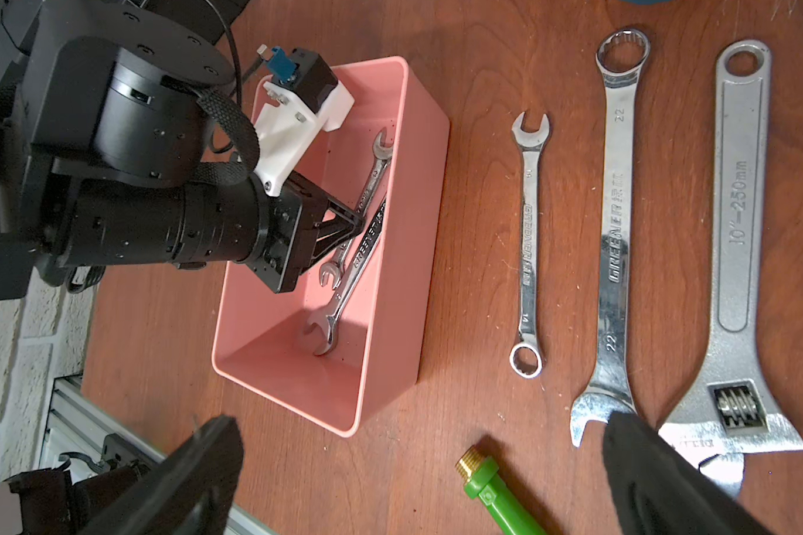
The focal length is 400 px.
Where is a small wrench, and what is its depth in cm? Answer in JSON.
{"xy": [531, 139], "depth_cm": 29.2}
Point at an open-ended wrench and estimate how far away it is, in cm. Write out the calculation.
Location: (605, 398)
Edge pixels: (602, 421), (629, 28)
Span in pixels = √((629 − 602)² + (421 − 28)²) = 394 px
Actual span ≈ 24.1 cm
Distance from the camera = focal length × actual span ÷ span in pixels = 400 × 24.1 ÷ 394 = 24.5 cm
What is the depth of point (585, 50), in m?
0.285
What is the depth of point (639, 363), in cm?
24.4
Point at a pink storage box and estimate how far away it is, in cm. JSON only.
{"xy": [340, 386], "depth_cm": 31.3}
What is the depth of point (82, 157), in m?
0.162
